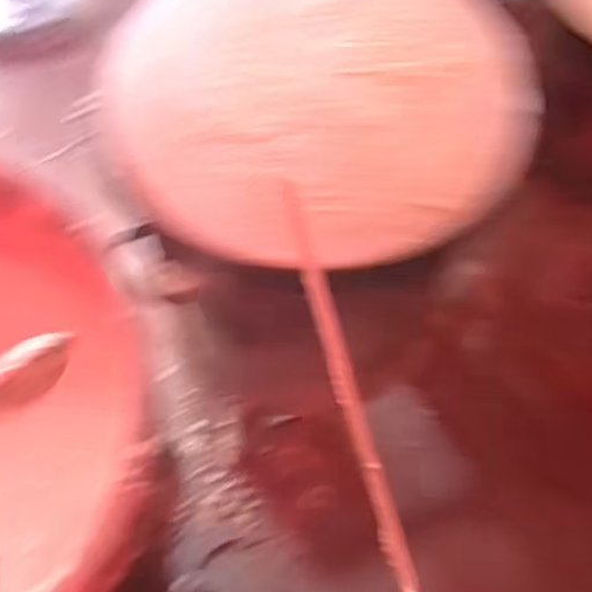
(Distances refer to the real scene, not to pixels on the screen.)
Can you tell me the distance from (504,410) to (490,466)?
0.107 metres

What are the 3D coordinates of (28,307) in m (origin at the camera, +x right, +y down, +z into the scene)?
(-0.306, 0.012, 0.836)

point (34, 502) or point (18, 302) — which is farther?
point (18, 302)

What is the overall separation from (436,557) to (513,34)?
103.1 centimetres

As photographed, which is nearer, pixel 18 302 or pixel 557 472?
pixel 18 302

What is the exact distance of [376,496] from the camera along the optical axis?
1.512 feet

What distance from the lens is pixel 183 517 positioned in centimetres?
131.3

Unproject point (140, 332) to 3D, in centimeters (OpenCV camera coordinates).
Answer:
(-15.1, 3.5, 71.4)

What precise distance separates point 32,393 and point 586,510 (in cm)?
108.3

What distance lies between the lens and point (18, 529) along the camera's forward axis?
0.690 meters

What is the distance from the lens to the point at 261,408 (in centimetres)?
104.2

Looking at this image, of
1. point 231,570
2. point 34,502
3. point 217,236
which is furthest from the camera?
point 231,570

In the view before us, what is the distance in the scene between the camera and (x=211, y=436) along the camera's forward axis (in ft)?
4.439

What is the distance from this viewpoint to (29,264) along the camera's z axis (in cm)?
82.6

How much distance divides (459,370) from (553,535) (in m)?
0.331

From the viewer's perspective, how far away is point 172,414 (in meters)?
1.351

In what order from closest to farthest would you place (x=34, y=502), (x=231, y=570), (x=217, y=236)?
(x=217, y=236)
(x=34, y=502)
(x=231, y=570)

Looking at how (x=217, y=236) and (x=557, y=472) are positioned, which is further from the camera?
(x=557, y=472)

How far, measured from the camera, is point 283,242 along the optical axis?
614 mm

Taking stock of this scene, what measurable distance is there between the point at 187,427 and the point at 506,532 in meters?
0.609

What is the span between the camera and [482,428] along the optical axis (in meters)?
1.430

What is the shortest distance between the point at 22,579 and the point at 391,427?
0.783 m

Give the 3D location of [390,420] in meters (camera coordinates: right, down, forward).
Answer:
(0.169, 0.223, 1.337)
